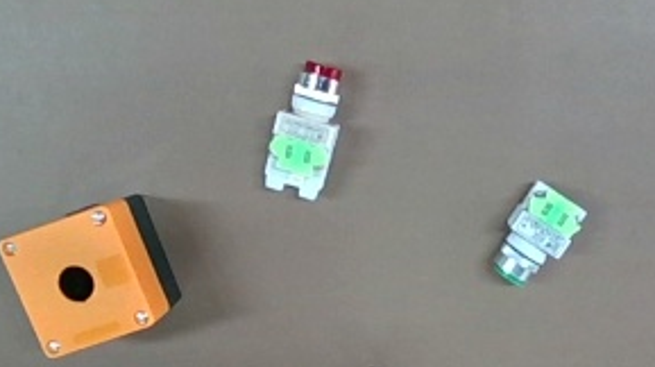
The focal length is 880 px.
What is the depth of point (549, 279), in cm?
58.5
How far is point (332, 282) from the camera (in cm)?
58.5
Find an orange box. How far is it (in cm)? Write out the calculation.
Pixel: (94, 279)
Opposite edges: (23, 303), (163, 250)
Apparent size = √((163 − 23)² + (303 − 250)²) = 150 px
Real size ≈ 8.8 cm
Distance from the camera = focal length × real size ÷ apparent size = 880 × 8.8 ÷ 150 = 51.6 cm
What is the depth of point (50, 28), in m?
0.549
